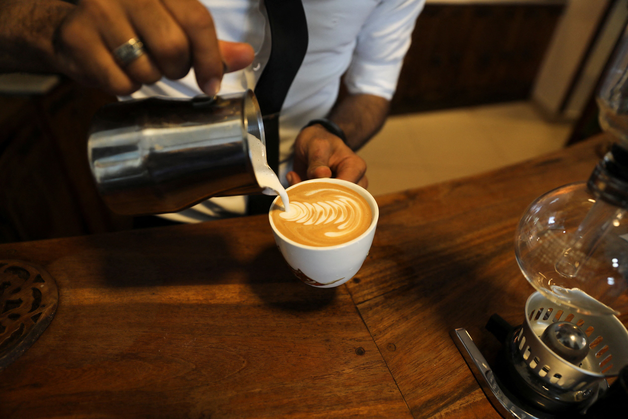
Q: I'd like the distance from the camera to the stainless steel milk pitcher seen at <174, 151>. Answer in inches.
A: 12.8 inches.
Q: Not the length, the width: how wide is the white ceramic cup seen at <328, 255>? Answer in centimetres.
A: 8.8 centimetres.
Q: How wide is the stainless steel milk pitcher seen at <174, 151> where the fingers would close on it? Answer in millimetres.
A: 81 millimetres.
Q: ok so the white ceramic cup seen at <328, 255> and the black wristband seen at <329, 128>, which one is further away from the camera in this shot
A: The black wristband.
